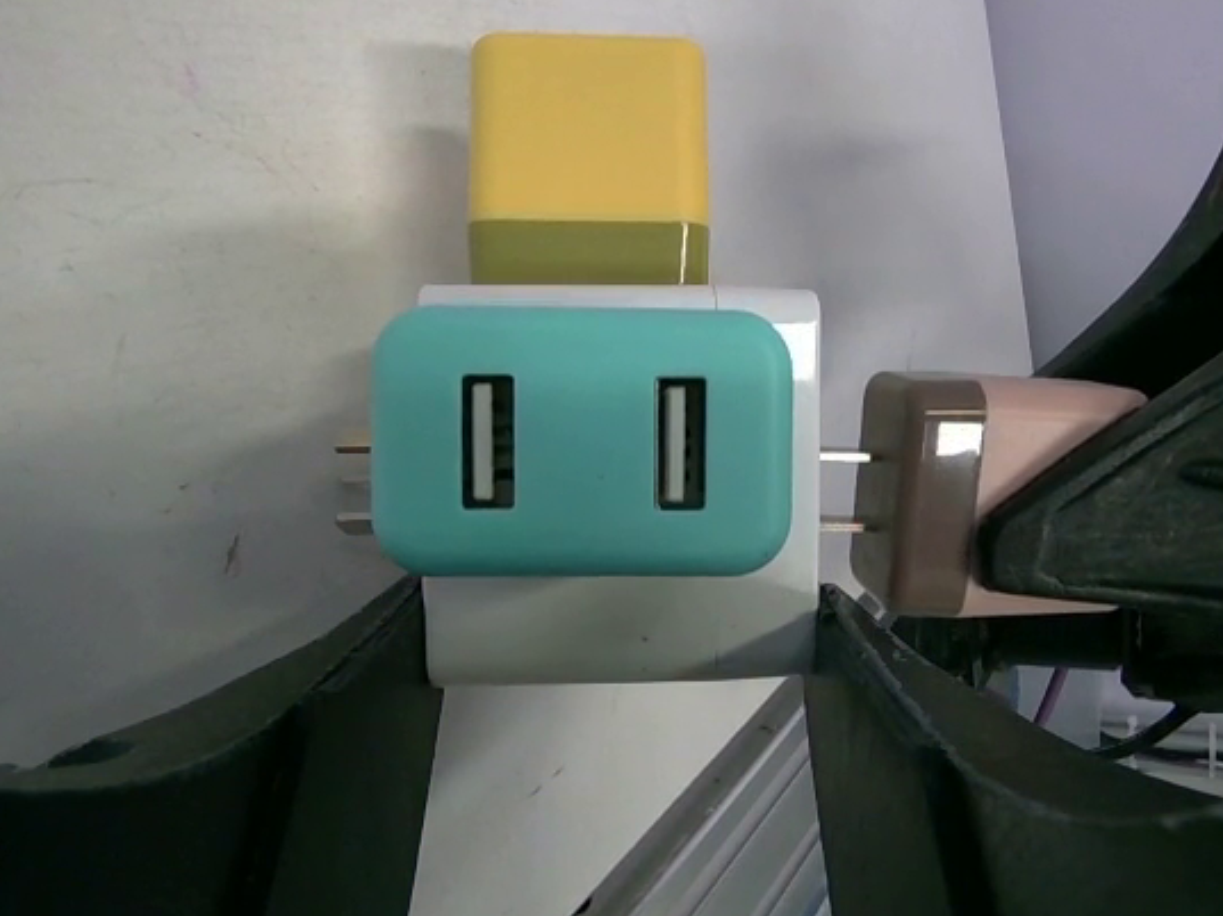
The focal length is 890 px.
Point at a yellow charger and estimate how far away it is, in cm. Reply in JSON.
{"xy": [588, 156], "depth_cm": 15.0}
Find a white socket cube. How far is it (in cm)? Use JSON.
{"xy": [622, 634], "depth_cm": 12.9}
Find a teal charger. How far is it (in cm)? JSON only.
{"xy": [581, 445], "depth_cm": 10.3}
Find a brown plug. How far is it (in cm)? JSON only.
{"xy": [946, 497], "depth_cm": 14.7}
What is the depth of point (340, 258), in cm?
16.5
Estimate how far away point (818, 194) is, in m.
0.33
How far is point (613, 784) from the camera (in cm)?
22.3
